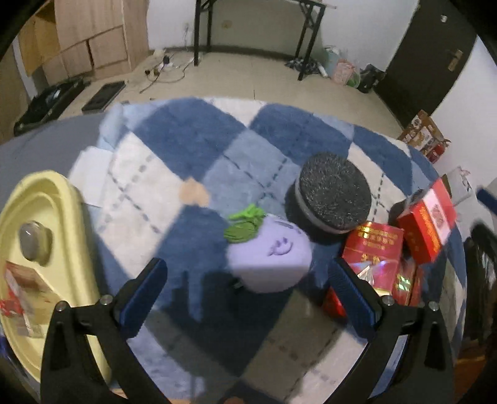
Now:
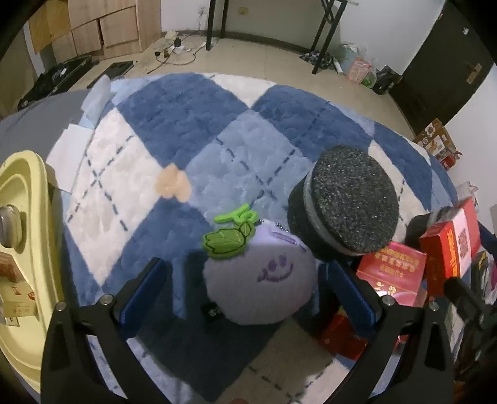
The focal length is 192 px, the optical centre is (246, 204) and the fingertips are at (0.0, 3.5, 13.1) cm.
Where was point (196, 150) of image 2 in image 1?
[209, 166]
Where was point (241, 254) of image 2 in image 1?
[254, 238]
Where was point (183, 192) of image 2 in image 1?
[202, 199]
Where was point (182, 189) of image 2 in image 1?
[201, 197]
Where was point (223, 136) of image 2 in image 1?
[229, 152]
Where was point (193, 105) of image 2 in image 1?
[200, 127]
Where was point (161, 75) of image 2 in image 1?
[165, 100]
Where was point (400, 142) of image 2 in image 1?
[379, 140]
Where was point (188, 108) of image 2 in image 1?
[196, 130]
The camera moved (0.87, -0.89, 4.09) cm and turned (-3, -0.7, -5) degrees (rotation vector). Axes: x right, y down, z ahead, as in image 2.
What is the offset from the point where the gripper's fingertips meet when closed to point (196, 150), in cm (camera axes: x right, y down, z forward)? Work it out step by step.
In image 1: (209, 166)
Lens distortion: small
Without the rotation = (209, 166) rotated by (3, 0.7, 5) degrees = (215, 153)
Shift in x = 215 − 196 = 19 px
Pixels from centre = 215 − 246 = -31 px
Depth = (focal length × move right − pixels from centre × move ahead) ÷ shift = (192 × 0.87 − (-31) × 4.09) ÷ 19 = (167.04 − (-126.79)) ÷ 19 = 293.83 ÷ 19 = 15.5 cm
Right of the camera ≈ -4.2 cm
Down from the camera ≈ -4.6 cm
From the fingertips = (right, down, depth) − fingertips = (-4.2, -4.6, 15.5) − (0.0, 3.5, 13.1) = (-4.2, -8.1, 2.4) cm
If I closed now, would that point be between the fingertips? no
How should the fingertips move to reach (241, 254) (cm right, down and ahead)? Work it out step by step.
In image 1: (254, 238)
Lens distortion: small
Without the rotation = (254, 238) rotated by (3, 0.7, 5) degrees = (254, 228)
Shift in y = 228 − 254 = -26 px
Pixels from centre = 228 − 204 = 24 px
Depth = (focal length × move down − pixels from centre × move ahead) ÷ shift = (192 × (-0.89) − 24 × 4.09) ÷ (-26) = (-170.88 − 98.16) ÷ (-26) = -269.04 ÷ (-26) = 10.3 cm
Right of the camera = (x − centre x) × depth ÷ focal length = (241 − 246) × 10.3 ÷ 192 = -0.3 cm
Down from the camera = (y − centre y) × depth ÷ focal length = (254 − 204) × 10.3 ÷ 192 = 2.7 cm
From the fingertips = (right, down, depth) − fingertips = (-0.3, 2.7, 10.3) − (0.0, 3.5, 13.1) = (-0.3, -0.8, -2.8) cm
If I closed now, would that point be between the fingertips? maybe
